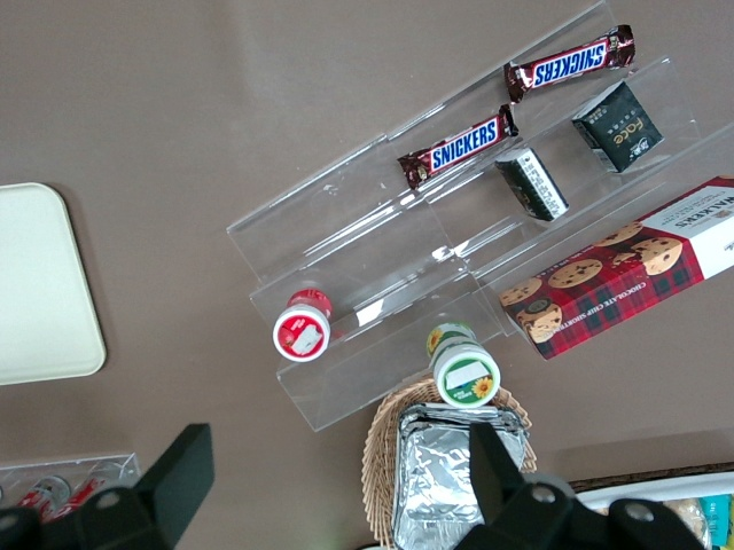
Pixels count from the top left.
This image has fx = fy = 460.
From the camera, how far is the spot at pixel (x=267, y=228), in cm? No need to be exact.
56 centimetres.

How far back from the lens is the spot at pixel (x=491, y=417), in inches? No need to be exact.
22 inches.

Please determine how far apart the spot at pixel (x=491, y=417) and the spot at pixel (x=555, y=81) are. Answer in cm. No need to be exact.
40 centimetres.

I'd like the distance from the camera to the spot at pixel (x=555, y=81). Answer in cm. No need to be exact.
50 centimetres.

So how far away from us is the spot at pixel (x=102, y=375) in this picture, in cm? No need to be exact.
61 centimetres.

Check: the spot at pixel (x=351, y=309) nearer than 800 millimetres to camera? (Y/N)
Y.

